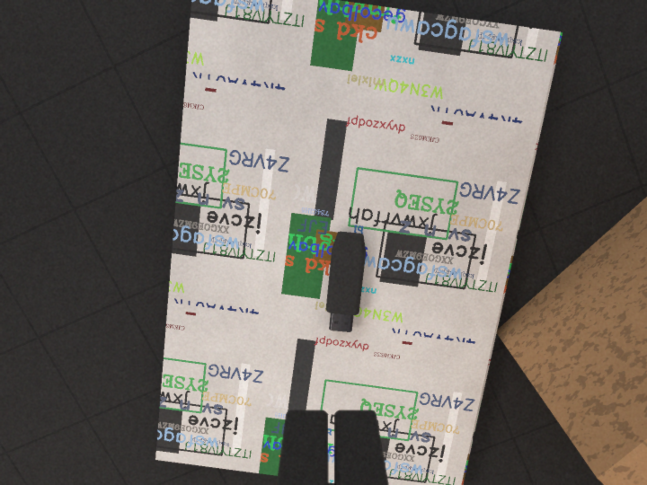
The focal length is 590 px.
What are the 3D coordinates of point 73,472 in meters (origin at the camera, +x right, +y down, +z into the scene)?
(-0.102, 0.094, 0.241)

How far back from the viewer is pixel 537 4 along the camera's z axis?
0.642 ft

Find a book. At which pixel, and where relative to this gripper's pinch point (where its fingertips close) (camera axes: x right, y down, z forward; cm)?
(321, 165), offset (-0.2, -6.4, 10.4)

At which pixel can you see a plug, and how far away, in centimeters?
(345, 280), 20.4 centimeters

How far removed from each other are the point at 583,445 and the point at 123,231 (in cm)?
16.4

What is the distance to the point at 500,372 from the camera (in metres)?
0.23

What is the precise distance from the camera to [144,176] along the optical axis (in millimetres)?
212

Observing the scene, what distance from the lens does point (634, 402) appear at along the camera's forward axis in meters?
0.14

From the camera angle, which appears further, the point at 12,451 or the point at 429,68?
the point at 12,451

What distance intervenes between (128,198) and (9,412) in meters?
0.10

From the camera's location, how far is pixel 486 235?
0.20 meters

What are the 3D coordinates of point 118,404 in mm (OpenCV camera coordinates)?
(-81, 64, 233)

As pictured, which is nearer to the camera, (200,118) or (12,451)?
(200,118)

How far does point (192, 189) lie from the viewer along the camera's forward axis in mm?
203

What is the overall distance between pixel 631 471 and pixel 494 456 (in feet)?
0.35

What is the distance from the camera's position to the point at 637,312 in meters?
0.17

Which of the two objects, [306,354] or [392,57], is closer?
[392,57]

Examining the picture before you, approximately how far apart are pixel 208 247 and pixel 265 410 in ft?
0.22

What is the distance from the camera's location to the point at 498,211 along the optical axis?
0.665ft
